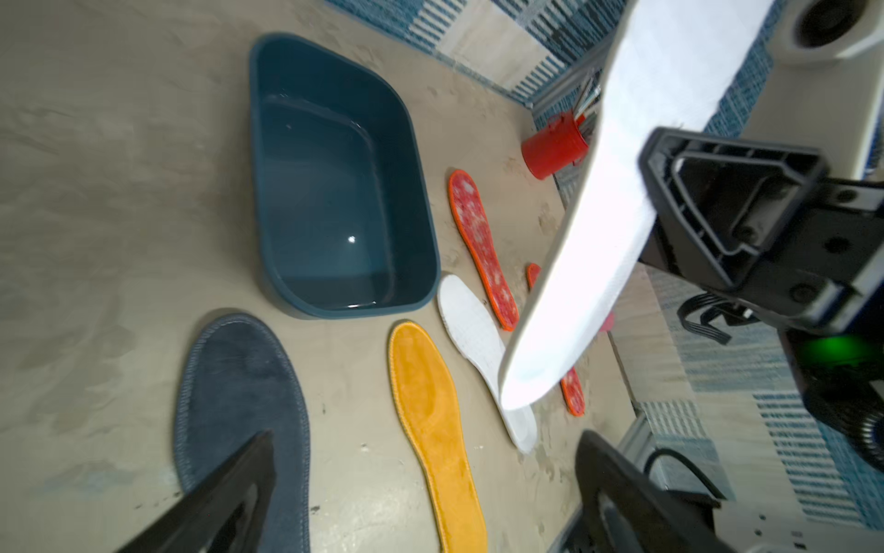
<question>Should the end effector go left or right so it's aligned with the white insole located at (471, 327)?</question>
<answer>Right.</answer>
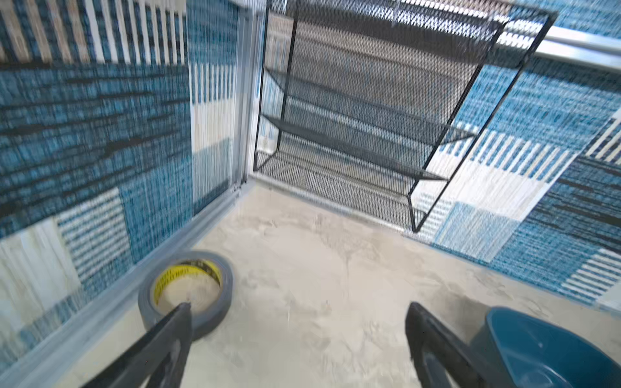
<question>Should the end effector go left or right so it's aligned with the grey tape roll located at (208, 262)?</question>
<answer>Left.</answer>
